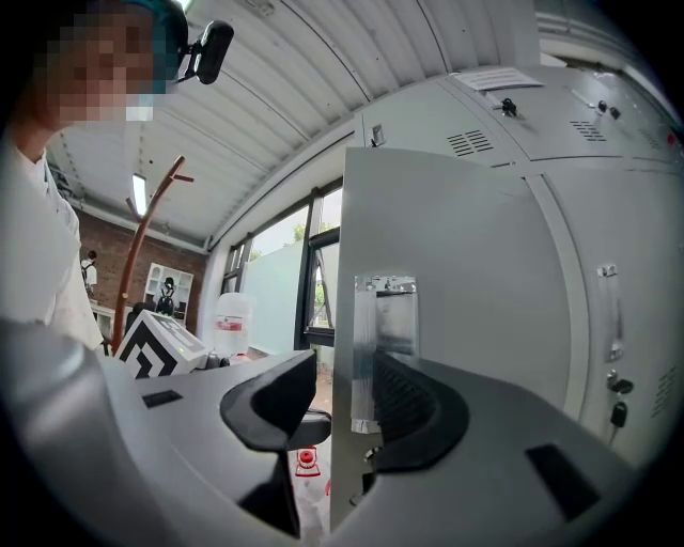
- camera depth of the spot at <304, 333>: 126 cm.
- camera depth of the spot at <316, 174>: 153 cm.
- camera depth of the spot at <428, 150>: 24 cm.
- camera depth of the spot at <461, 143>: 20 cm.
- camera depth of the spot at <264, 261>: 212 cm.
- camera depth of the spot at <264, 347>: 164 cm.
